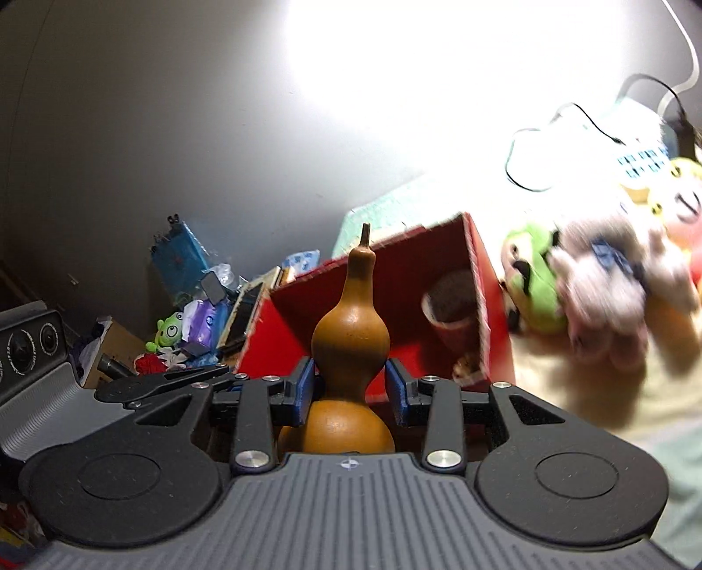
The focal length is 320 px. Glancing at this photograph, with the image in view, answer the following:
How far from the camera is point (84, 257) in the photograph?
1134 millimetres

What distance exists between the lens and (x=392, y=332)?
45.3 cm

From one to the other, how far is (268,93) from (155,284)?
918mm

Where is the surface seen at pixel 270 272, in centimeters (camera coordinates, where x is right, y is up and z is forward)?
(-20.2, 2.7, 79.7)

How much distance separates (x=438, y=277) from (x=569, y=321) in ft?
0.569

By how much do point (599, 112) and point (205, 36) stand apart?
0.886 metres

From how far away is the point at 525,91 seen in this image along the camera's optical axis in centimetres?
53.0

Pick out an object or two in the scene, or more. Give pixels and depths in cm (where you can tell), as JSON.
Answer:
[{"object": "gourd", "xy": [351, 333], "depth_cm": 14.1}, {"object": "cup", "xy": [452, 316]}, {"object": "red box", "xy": [483, 281], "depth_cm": 26.3}]

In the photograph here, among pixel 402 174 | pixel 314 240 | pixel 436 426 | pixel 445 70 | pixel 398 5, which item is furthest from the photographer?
pixel 314 240

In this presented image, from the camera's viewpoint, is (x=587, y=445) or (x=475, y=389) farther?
(x=475, y=389)

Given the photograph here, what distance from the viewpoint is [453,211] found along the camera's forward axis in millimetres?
568

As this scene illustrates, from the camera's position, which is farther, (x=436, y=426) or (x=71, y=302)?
(x=71, y=302)

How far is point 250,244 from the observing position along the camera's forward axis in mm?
952

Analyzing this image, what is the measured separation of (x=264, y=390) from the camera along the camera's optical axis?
0.092 metres

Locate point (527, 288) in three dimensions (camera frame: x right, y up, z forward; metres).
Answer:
(0.175, -0.005, 0.294)

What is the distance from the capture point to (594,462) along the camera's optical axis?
44 millimetres

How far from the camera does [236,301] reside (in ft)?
2.950

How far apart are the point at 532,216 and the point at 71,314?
2.438 metres
